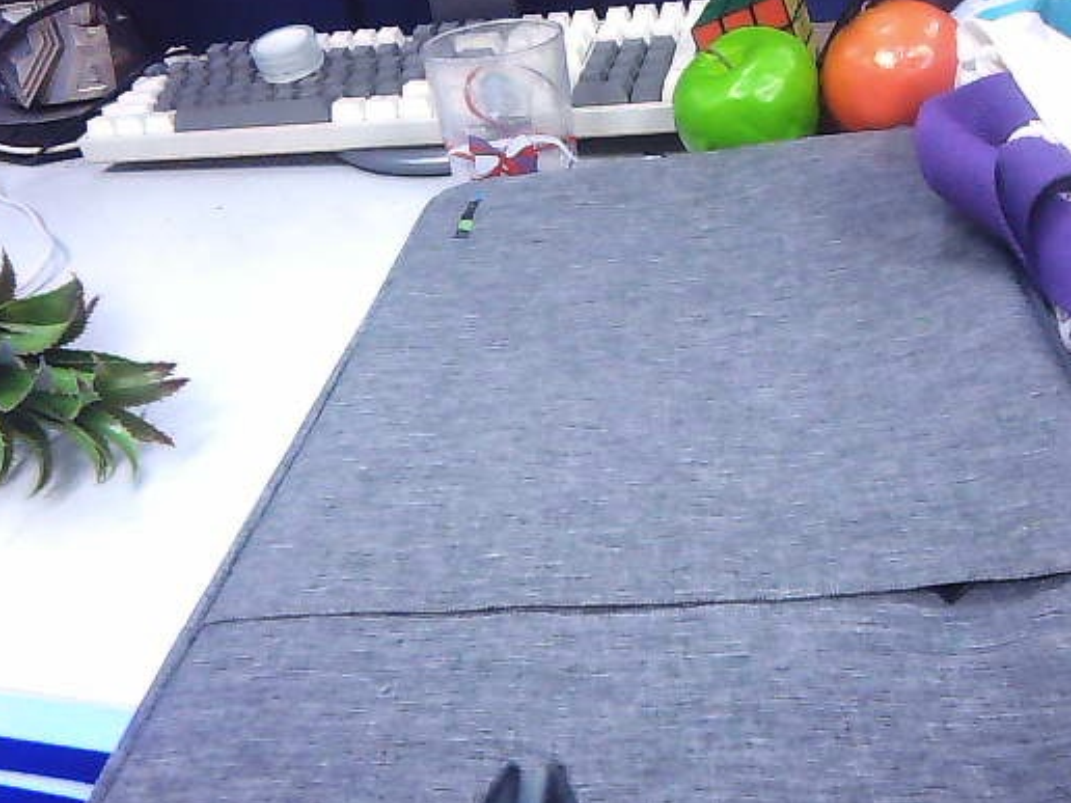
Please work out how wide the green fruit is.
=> 3.1 in
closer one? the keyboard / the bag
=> the bag
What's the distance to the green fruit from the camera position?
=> 20.1 in
